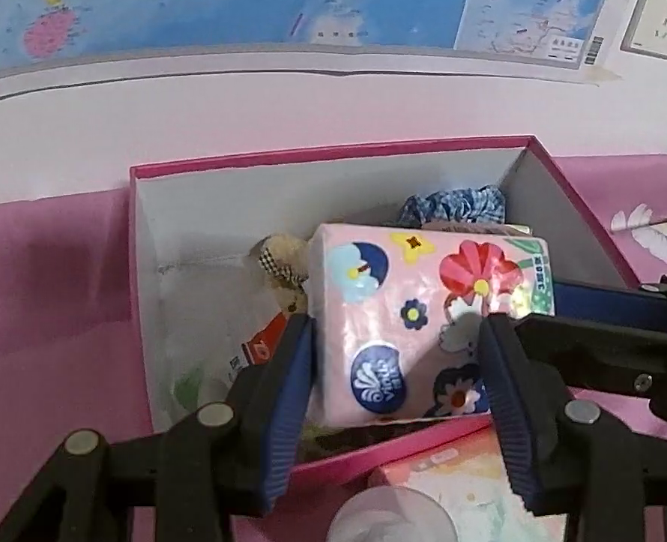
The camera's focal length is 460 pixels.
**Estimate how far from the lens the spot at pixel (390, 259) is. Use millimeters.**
116 millimeters

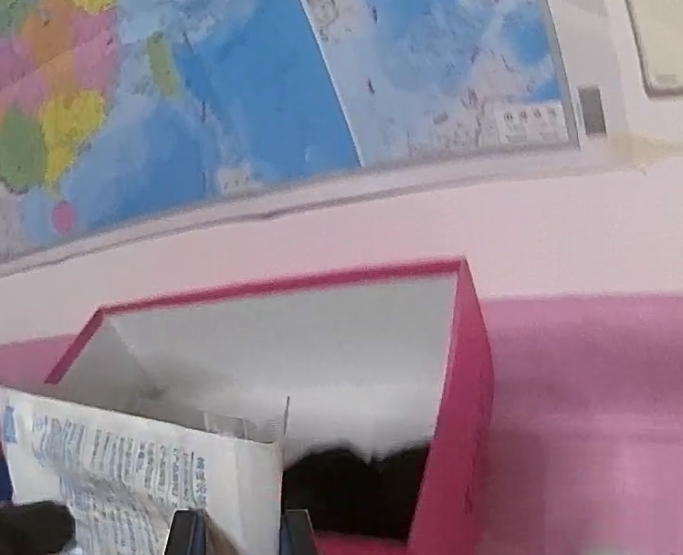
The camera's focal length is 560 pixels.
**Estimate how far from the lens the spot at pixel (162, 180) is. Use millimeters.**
397 millimeters

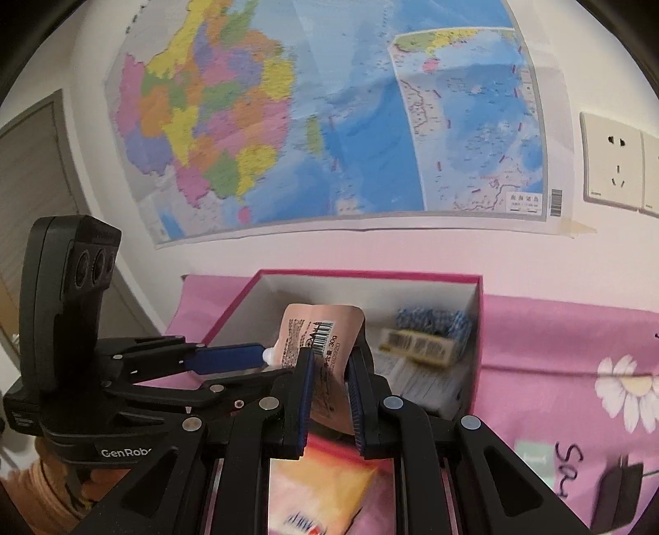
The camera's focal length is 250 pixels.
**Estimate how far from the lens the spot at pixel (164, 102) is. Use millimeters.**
290 millimeters

